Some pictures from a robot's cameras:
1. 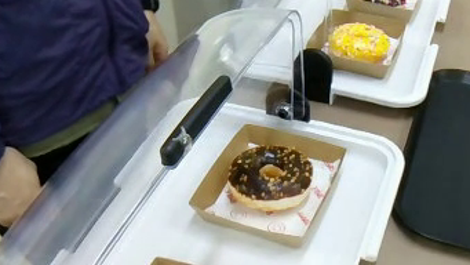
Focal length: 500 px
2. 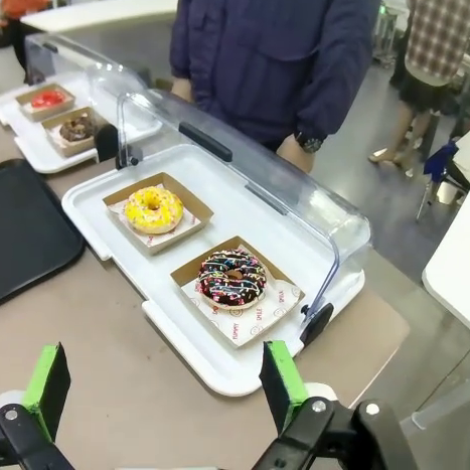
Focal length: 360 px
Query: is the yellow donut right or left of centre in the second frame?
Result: left
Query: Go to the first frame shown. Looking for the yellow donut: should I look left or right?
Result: right
